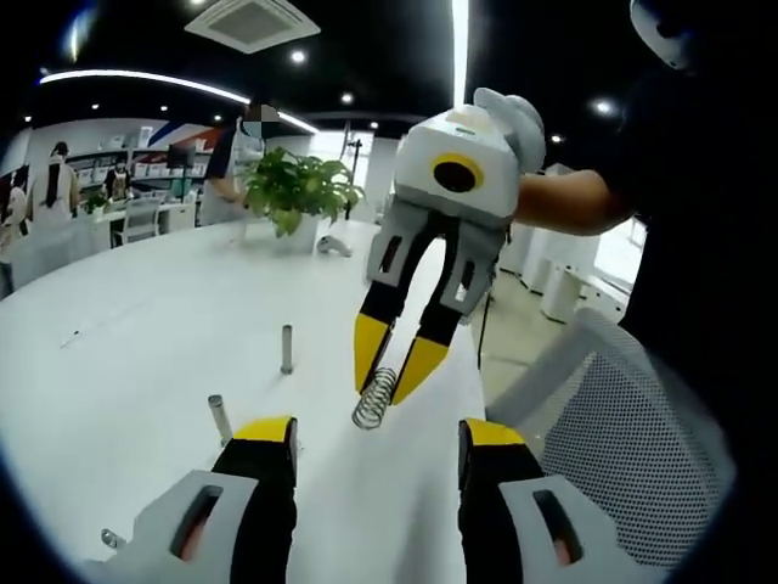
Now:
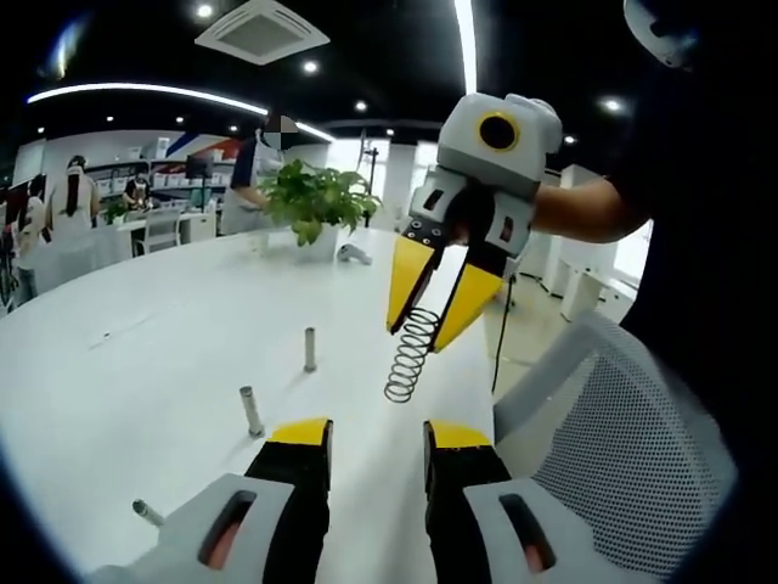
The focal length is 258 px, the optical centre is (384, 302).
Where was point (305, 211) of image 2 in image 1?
[285, 200]
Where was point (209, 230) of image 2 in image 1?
[188, 221]
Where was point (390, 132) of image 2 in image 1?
[375, 125]
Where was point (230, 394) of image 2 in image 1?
[201, 398]
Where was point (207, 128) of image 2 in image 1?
[191, 117]
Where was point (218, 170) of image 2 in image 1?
[199, 161]
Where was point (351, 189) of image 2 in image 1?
[334, 178]
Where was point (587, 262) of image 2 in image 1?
[568, 259]
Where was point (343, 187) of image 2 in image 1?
[325, 177]
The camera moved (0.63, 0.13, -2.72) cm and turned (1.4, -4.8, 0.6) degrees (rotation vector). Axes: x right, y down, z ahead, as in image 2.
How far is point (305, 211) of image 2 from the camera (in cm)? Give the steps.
In image 1: (285, 200)
Lens distortion: too large to triangulate
Depth by eye ~ 70.1 cm
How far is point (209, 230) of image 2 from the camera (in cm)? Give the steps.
In image 1: (188, 221)
Lens distortion: too large to triangulate
Depth by eye ~ 248.8 cm
